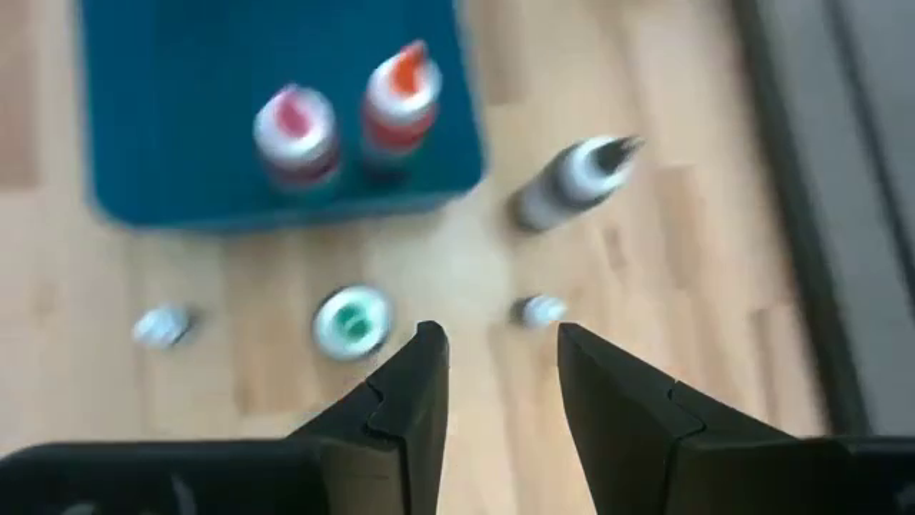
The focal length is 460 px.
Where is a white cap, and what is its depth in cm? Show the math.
Location: (296, 145)
Edges: (269, 101), (323, 155)
Apparent size = √((323 − 269)² + (155 − 101)²) = 76 px
Actual size ≈ 3.1 cm
Distance from the camera = focal length × actual size ÷ apparent size = 460 × 3.1 ÷ 76 = 18.8 cm
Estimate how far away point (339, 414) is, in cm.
6.4
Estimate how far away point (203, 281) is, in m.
0.269
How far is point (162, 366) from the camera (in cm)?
25.8
